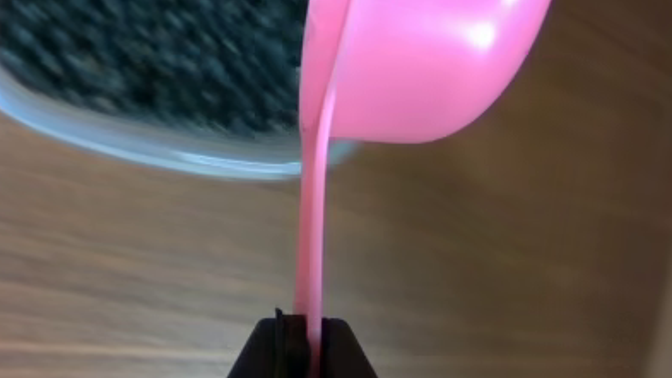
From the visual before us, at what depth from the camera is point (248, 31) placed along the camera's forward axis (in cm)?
23.3

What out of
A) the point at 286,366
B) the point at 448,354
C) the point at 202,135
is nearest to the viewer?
the point at 286,366

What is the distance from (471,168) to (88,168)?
0.777ft

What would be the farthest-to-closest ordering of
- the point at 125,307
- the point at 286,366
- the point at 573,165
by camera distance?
the point at 573,165 → the point at 125,307 → the point at 286,366

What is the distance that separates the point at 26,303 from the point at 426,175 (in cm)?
23.1

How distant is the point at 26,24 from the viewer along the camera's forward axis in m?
0.175

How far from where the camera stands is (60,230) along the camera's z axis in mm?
247

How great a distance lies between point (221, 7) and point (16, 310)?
0.162m

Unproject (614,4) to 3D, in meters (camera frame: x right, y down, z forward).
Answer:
(0.211, -0.140, 0.420)

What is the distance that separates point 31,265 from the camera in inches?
9.57

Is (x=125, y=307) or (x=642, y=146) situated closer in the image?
(x=125, y=307)

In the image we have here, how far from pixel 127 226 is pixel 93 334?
2.10 inches

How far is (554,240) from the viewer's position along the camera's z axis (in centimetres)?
42.7

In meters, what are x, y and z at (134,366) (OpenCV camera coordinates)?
(-0.100, 0.088, 0.276)

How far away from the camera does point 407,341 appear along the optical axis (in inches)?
14.44

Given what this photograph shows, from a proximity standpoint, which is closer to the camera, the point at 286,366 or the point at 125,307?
the point at 286,366

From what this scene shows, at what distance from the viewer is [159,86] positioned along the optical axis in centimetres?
21.8

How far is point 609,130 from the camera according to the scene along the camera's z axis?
44.1cm

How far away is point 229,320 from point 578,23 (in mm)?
319

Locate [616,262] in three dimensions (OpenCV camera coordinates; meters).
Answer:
(0.228, 0.059, 0.470)

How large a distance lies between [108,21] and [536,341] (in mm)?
375

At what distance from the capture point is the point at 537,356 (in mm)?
436

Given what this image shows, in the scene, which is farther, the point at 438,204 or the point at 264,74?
the point at 438,204
